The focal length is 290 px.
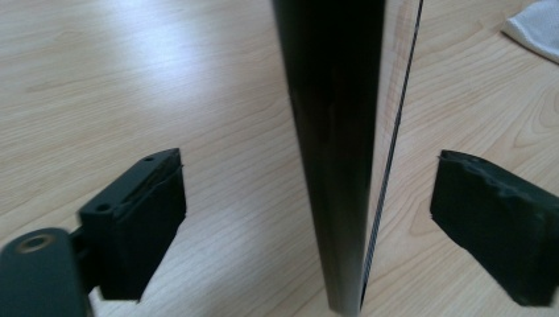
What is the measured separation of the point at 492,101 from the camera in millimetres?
250

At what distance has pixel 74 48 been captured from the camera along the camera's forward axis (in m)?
0.231

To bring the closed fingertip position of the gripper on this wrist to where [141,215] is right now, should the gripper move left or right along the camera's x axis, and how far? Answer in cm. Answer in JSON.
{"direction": "left", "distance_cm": 4.6}

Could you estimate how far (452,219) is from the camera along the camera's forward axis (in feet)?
0.287

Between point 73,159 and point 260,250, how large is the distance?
12.7 centimetres

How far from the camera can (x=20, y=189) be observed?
0.158 m

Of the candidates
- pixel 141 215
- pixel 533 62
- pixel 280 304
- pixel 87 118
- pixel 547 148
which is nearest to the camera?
pixel 141 215

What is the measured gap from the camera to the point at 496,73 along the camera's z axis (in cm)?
27.6

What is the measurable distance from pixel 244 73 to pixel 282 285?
0.165m

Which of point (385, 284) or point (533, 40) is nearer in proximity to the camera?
point (385, 284)

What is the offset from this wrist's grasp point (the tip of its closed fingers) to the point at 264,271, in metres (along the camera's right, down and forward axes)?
(-0.018, 0.056, 0.036)

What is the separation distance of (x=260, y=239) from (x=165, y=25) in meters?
0.219

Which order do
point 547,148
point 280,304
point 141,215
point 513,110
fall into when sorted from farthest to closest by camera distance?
1. point 513,110
2. point 547,148
3. point 280,304
4. point 141,215

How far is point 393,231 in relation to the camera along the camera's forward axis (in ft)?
0.553

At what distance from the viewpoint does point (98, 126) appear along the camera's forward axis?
18.9 centimetres

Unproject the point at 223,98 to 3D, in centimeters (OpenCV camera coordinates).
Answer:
(-4.2, -4.5, 21.6)

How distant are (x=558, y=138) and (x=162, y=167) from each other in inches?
11.81

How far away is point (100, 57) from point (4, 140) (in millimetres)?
92

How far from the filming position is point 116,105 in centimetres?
20.1

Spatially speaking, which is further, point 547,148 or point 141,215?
point 547,148

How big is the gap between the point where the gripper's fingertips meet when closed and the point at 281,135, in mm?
92

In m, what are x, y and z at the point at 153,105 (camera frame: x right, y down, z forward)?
(-0.090, -0.038, 0.205)

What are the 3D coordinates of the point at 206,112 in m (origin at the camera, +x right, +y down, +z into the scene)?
(-0.053, -0.033, 0.206)

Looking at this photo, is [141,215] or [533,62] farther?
[533,62]

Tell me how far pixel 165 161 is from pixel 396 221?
0.140 m

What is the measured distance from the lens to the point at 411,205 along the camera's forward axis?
0.180m

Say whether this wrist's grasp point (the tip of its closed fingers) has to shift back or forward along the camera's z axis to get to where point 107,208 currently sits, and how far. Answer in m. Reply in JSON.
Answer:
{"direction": "back", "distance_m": 0.045}
